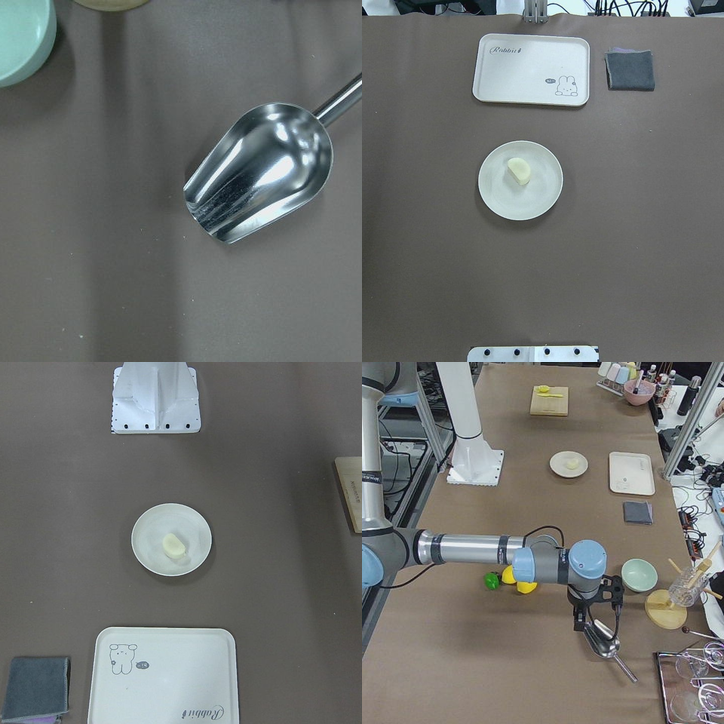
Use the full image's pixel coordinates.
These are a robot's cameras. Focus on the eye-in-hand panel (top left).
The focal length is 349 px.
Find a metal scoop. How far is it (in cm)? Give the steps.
Position in the image: (261, 179)
Endpoints: (271, 103), (331, 164)
Span in pixels = √((331 - 271)² + (164 - 103)²) = 86 px
Physical span ≈ 7.6 cm
Depth = focal length × physical span / span in pixels = 349 × 7.6 / 86 = 30.8 cm
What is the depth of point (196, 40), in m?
0.357
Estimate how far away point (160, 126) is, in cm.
35.4
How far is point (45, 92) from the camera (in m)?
0.359
